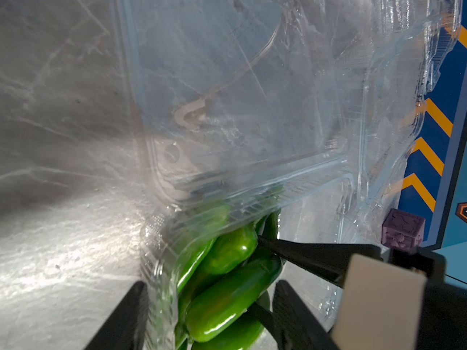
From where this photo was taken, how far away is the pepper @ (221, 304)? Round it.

6 inches

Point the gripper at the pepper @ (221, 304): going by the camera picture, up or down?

down

